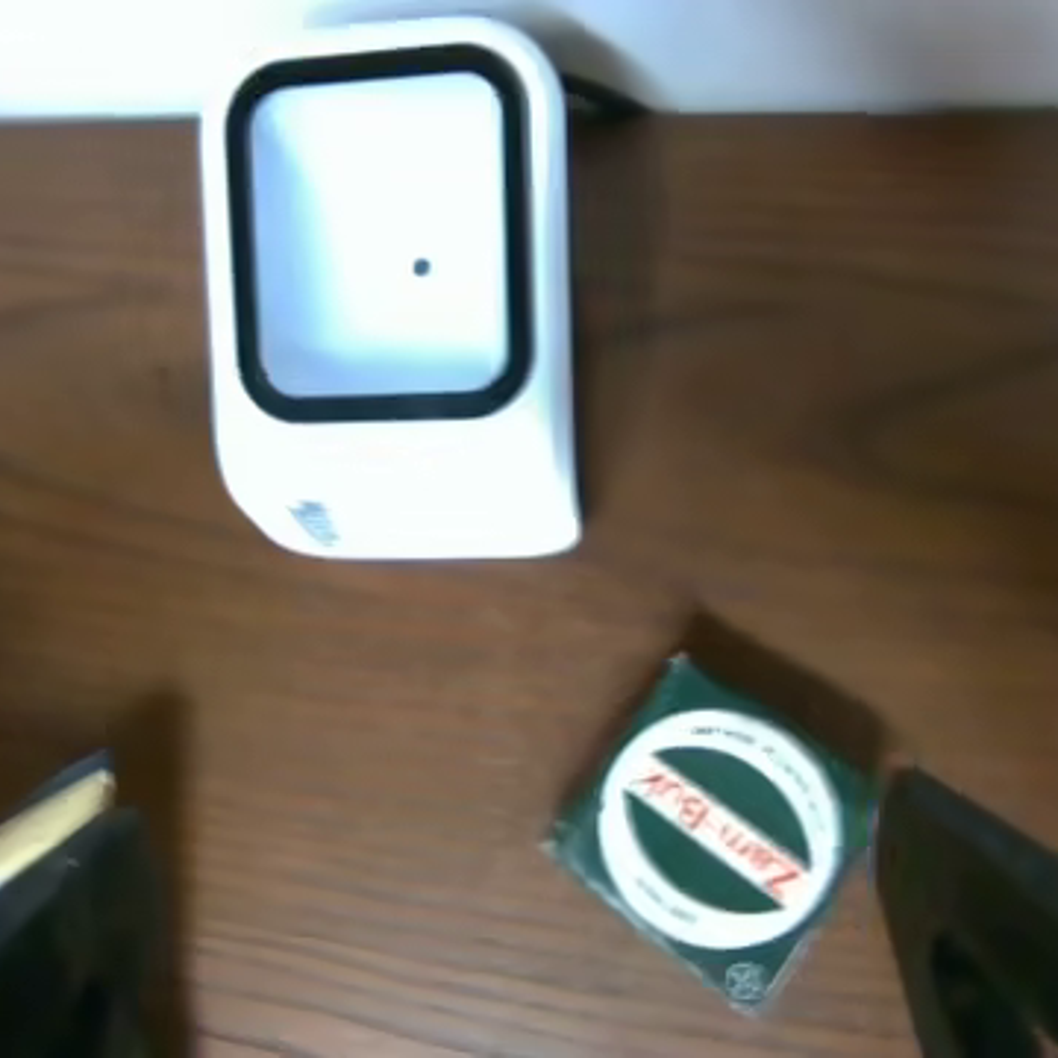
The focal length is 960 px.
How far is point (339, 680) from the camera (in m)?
0.281
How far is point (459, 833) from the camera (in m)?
0.266
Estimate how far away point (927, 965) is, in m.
0.085
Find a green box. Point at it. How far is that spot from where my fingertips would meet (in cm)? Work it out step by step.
Where the fingertips would meet: at (480, 875), depth ≈ 9.5 cm
Green box: at (709, 836), depth ≈ 23.0 cm
Forward = object depth - fingertip depth = 23.0 - 9.5 = 13.5 cm
Right of the fingertips ≈ 5.5 cm
Down from the fingertips ≈ 4.0 cm
Straight-line distance = sqrt(forward^2 + right^2 + down^2) = sqrt(13.5^2 + 5.5^2 + 4.0^2) = 15.1 cm
